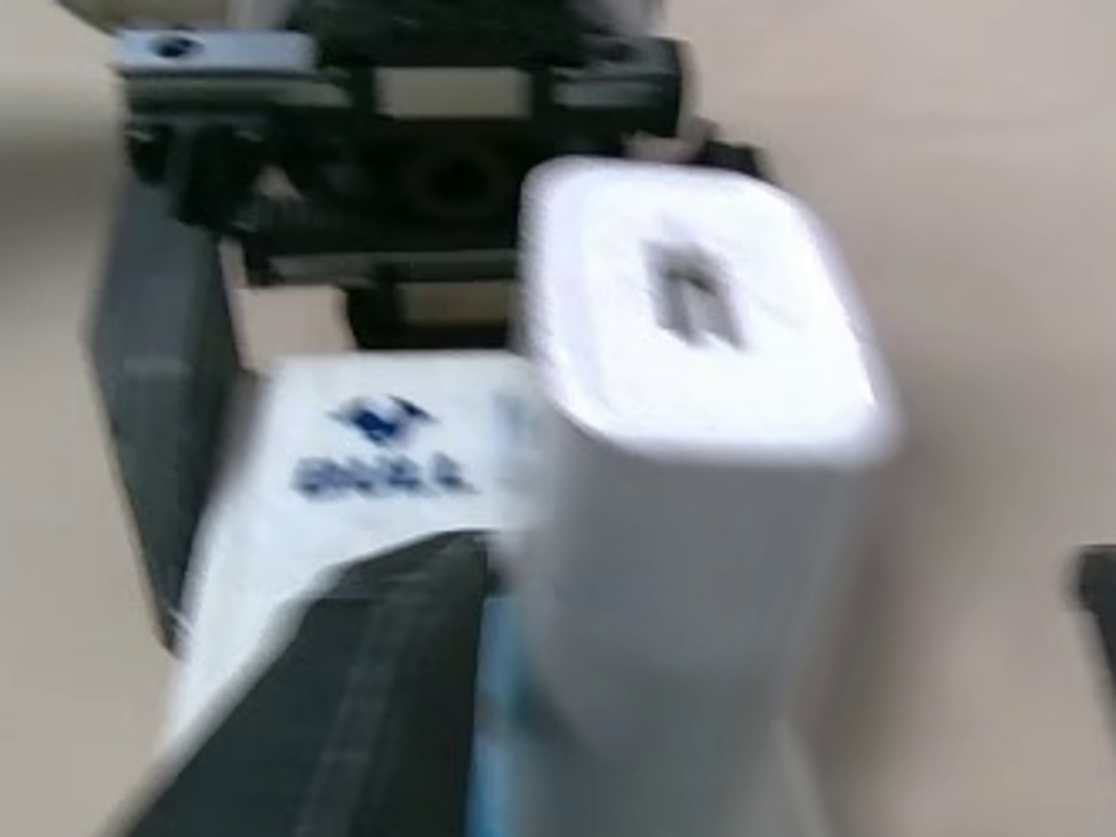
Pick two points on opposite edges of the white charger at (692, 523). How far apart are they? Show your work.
True span ≈ 2.5 cm
Edges: (529, 519), (859, 529)
Apparent span = sqrt((859 - 529)^2 + (529 - 519)^2) = 330 px
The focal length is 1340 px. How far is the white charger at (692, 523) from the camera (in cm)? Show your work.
Depth = focal length * true span / apparent span = 1340 * 2.5 / 330 = 10.2 cm
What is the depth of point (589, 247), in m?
0.113
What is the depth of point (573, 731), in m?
0.109
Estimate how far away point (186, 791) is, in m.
0.066
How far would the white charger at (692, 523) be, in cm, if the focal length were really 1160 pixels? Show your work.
Depth = focal length * true span / apparent span = 1160 * 2.5 / 330 = 8.8 cm
